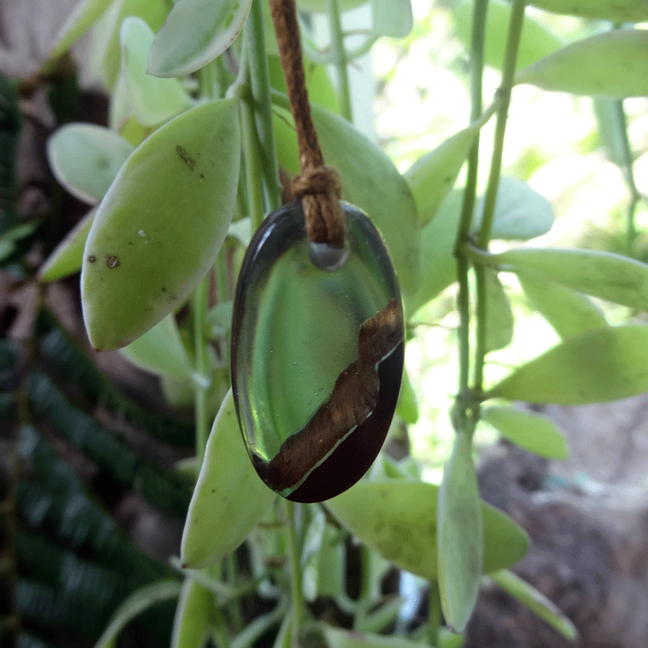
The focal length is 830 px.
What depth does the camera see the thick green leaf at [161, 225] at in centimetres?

It's about 11 centimeters away.

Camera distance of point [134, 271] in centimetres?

Maybe 11 centimeters.

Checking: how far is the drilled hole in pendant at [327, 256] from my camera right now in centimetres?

About 11 centimeters.

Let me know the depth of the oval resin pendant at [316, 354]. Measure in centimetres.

It's 10 centimeters away.

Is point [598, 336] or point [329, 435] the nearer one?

Point [329, 435].

